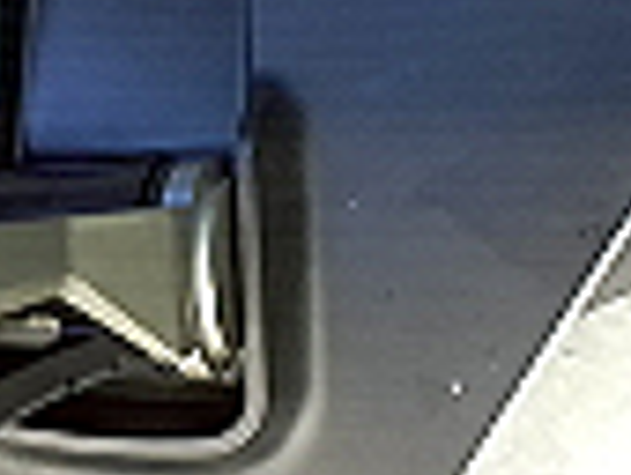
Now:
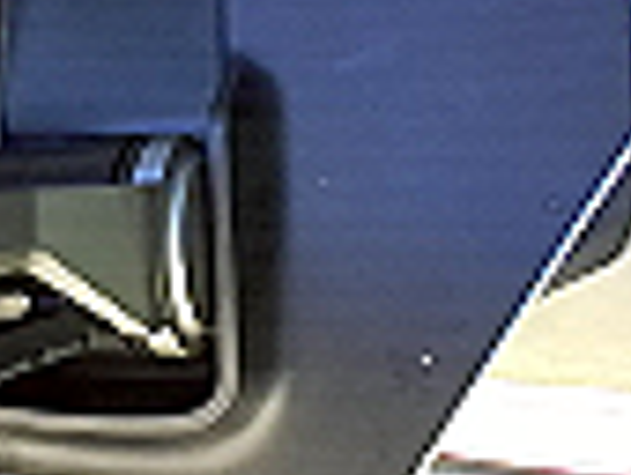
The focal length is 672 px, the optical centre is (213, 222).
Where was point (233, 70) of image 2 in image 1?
[257, 91]
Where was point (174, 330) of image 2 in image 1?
[203, 354]
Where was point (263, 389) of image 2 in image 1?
[293, 412]
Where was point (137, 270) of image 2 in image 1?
[168, 297]
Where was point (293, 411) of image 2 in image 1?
[322, 436]
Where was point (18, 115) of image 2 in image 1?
[44, 135]
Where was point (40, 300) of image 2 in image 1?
[72, 325]
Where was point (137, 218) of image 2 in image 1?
[167, 246]
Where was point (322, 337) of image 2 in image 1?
[352, 362]
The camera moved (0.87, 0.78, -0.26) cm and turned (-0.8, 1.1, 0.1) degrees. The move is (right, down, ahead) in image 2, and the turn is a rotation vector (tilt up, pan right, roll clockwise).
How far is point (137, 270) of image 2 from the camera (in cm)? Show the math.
Same point in image 1: (168, 297)
Lens distortion: small
Corrected for the turn = (168, 297) rotated by (0.8, -1.1, -0.1) degrees = (155, 288)
Parallax in x = 155 - 137 = 18 px
Pixels from centre = 155 - 213 = -58 px
Depth = (focal length * move right - pixels from centre * move ahead) / parallax = (672 * 0.87 - (-58) * (-0.26)) / 18 = (584.64 - 15.08) / 18 = 569.56 / 18 = 31.6 cm
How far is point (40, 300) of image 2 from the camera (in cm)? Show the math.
Same point in image 1: (72, 325)
Lens distortion: small
Corrected for the turn = (72, 325) rotated by (0.8, -1.1, -0.1) degrees = (59, 316)
Parallax in x = 59 - 40 = 19 px
Pixels from centre = 59 - 213 = -154 px
Depth = (focal length * move right - pixels from centre * move ahead) / parallax = (672 * 0.87 - (-154) * (-0.26)) / 19 = (584.64 - 40.04) / 19 = 544.6 / 19 = 28.7 cm
